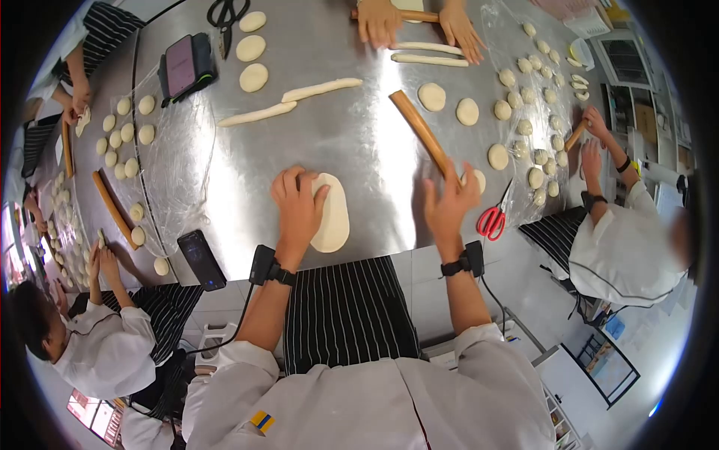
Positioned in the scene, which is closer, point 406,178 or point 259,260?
point 259,260

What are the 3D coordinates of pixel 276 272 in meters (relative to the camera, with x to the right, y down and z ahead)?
(-0.137, 0.080, 0.392)

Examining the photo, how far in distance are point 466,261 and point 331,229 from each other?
0.290 meters

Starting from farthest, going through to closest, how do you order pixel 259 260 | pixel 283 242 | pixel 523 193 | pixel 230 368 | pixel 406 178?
pixel 523 193, pixel 406 178, pixel 283 242, pixel 259 260, pixel 230 368

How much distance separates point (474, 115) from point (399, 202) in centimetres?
28.1

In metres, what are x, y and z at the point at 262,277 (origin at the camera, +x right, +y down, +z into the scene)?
(-0.157, 0.087, 0.373)

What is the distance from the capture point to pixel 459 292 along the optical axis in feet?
1.378

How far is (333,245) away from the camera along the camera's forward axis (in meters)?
0.506

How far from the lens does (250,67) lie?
1.133ft

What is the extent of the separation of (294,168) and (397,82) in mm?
280

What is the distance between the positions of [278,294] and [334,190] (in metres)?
0.233

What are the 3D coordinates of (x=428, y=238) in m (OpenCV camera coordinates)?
(0.185, 0.027, 0.541)

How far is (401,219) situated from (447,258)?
0.135 metres

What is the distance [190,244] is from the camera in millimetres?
458

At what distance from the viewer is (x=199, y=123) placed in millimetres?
380

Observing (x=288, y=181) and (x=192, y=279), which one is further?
(x=192, y=279)

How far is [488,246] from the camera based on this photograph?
1593mm

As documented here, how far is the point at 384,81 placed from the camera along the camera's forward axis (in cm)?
40.5

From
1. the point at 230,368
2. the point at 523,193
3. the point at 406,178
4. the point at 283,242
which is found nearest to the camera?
the point at 230,368

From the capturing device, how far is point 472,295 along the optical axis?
1.356 ft

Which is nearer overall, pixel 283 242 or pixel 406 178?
pixel 283 242

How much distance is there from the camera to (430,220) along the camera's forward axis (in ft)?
1.454

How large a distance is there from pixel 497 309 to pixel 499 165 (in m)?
1.937
